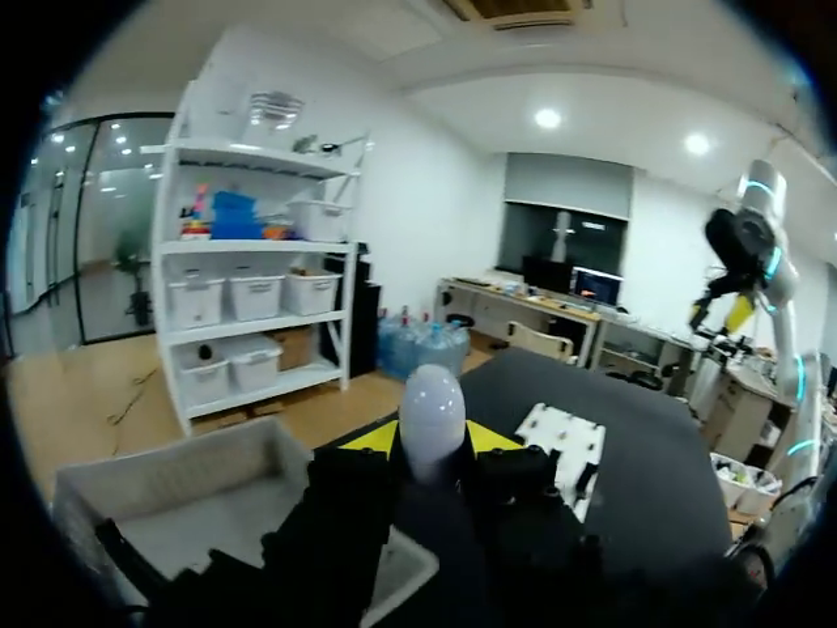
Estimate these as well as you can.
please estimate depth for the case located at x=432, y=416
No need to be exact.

Approximately 4 in

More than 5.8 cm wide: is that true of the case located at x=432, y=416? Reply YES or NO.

NO

